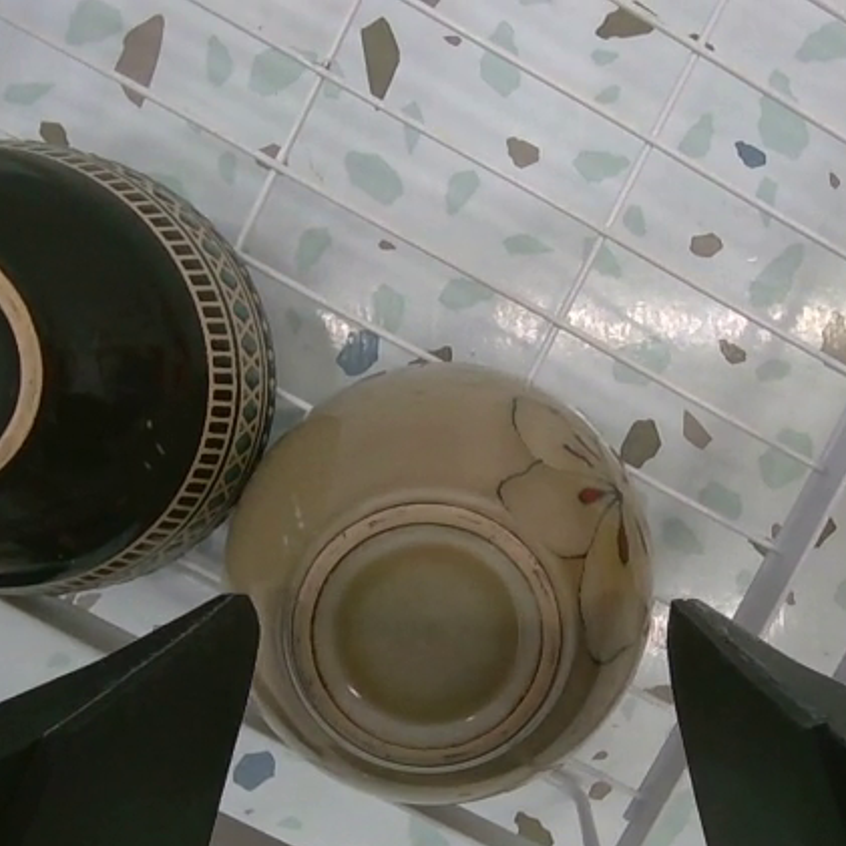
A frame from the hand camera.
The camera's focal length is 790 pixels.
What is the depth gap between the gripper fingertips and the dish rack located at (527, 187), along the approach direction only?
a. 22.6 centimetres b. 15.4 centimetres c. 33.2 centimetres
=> b.
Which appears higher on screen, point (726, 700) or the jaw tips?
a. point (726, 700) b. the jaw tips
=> b.
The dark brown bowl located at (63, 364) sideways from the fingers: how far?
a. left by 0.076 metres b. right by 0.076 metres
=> a.
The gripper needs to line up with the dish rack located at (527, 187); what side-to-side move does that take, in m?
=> Right by 0.017 metres.
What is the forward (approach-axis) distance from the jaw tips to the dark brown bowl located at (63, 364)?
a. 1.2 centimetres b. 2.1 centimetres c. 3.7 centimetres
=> c.
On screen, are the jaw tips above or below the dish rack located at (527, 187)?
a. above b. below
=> b.
